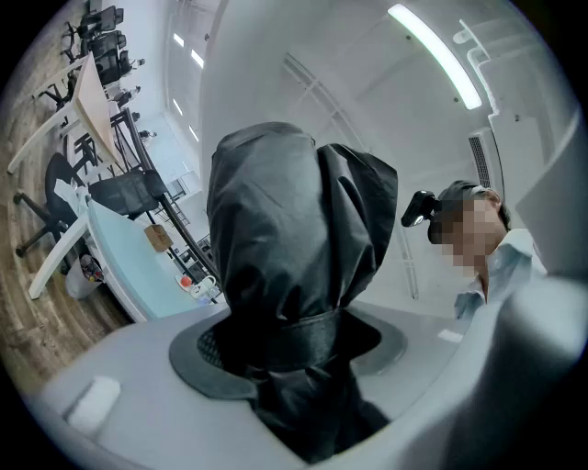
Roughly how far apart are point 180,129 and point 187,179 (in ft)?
6.90

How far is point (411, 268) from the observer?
2309mm

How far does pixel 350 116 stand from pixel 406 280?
11.262ft

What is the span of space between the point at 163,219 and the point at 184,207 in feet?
3.56

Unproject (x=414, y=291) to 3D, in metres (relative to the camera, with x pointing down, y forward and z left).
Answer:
(1.387, 2.476, -2.889)

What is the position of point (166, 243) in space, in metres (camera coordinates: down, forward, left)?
(0.090, 0.895, 1.007)

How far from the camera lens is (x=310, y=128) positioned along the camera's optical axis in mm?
2132

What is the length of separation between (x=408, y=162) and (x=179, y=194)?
22.417ft

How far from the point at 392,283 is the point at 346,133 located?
11.266 feet

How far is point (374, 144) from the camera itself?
1597 mm

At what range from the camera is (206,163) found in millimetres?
3154

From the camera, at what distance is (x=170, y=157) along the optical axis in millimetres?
3863

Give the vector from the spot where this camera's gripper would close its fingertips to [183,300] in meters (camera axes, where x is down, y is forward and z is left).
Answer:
(0.372, 0.574, 0.683)

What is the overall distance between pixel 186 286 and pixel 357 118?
106.73 inches

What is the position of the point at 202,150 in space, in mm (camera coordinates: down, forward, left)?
(-1919, 2612, 2064)

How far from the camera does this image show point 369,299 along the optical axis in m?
3.35

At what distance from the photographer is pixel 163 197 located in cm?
102.0

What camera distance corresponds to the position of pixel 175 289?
702 mm

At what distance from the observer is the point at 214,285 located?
0.98 meters
